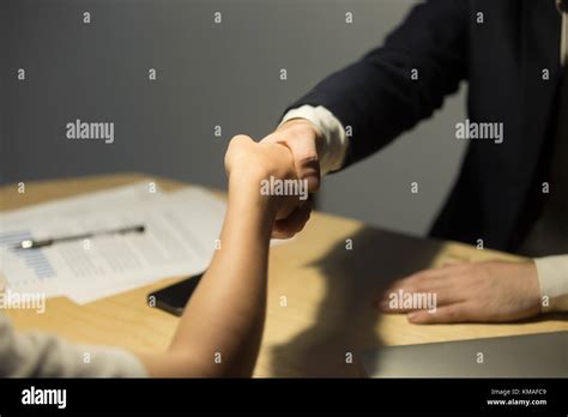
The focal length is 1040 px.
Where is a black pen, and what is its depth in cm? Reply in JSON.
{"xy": [76, 237], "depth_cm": 110.2}
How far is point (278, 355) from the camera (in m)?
0.886
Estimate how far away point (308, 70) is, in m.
0.999
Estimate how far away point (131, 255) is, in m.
1.057
